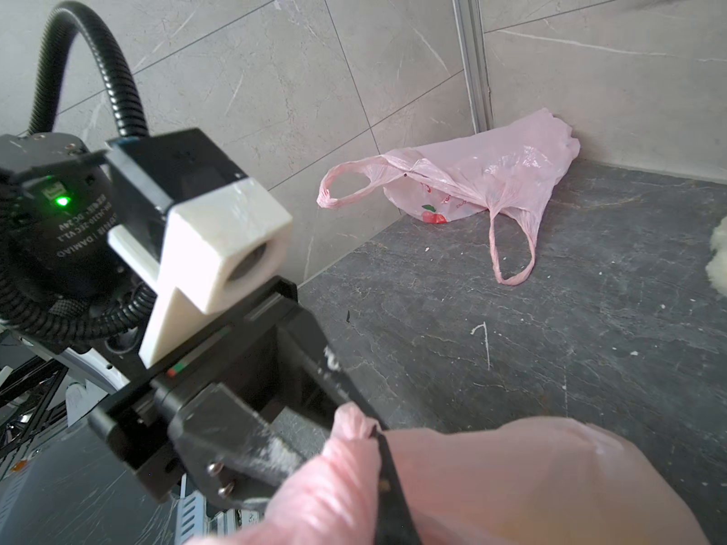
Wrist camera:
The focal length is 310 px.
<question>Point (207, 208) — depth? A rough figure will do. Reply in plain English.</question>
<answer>0.09 meters, roughly.</answer>
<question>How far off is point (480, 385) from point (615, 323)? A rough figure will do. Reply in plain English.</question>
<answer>Just about 0.16 meters.</answer>
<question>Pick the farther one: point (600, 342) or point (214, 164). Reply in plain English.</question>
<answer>Point (600, 342) is the more distant one.</answer>
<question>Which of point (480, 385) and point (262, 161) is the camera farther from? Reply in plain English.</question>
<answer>Point (262, 161) is farther.</answer>
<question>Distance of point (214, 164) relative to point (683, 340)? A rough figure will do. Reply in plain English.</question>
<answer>0.43 meters or so.</answer>
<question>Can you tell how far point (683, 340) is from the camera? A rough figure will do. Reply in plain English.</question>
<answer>The depth is 0.30 meters.</answer>
